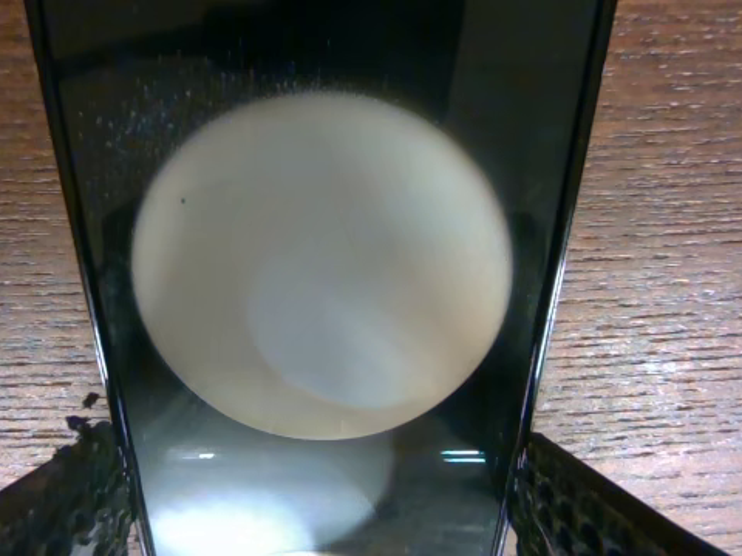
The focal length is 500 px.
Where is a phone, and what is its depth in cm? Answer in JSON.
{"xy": [483, 64], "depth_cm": 6.2}
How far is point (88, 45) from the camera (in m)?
0.061
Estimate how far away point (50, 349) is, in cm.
8.8
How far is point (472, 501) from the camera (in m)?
0.091
